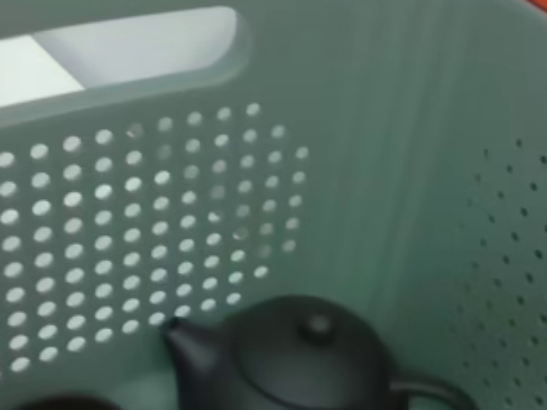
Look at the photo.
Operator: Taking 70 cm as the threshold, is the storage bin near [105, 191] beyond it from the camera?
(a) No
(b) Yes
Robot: a
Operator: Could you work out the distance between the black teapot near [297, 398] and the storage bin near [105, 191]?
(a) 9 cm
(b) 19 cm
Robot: a
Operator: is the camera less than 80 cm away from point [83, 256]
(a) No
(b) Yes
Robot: b
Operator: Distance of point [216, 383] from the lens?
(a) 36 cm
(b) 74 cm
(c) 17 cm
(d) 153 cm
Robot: a
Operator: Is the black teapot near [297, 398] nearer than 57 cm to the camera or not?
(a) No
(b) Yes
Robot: b
